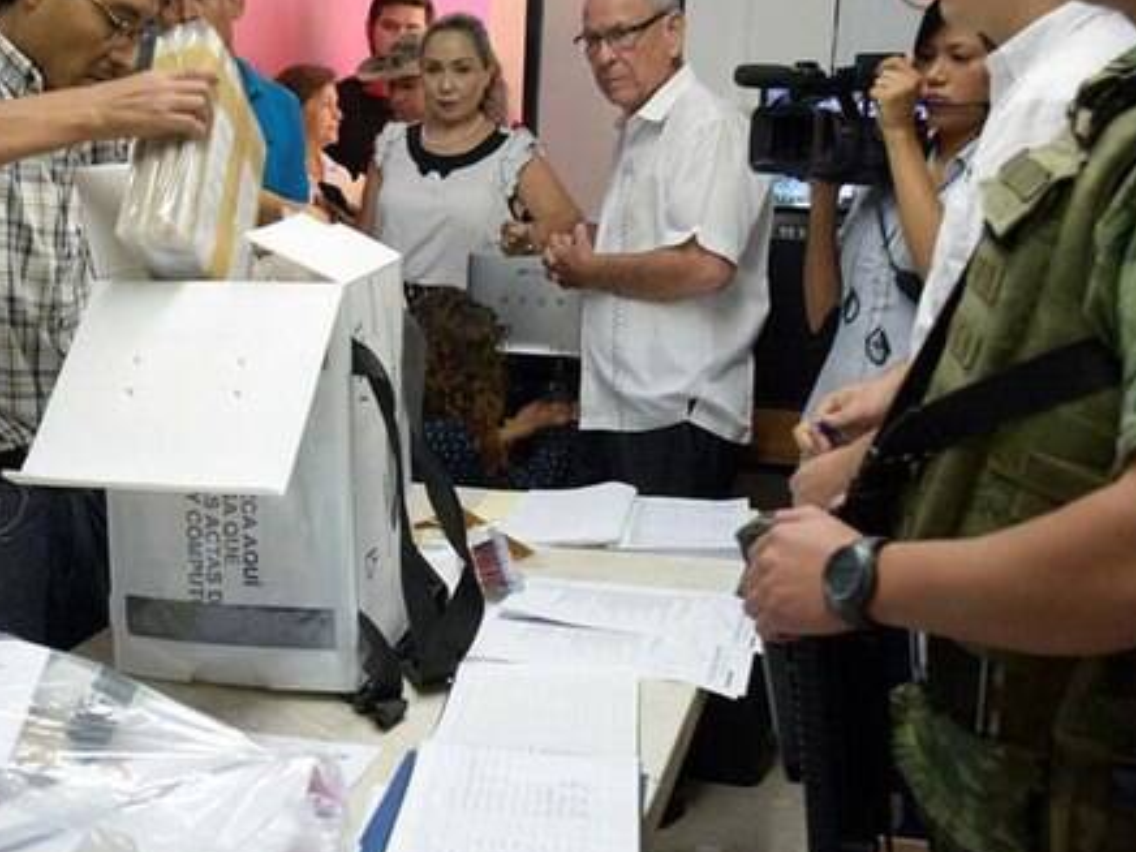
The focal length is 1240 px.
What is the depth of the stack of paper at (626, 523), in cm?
174.5
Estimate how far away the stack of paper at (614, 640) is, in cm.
135.0
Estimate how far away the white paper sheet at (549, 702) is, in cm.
115.5
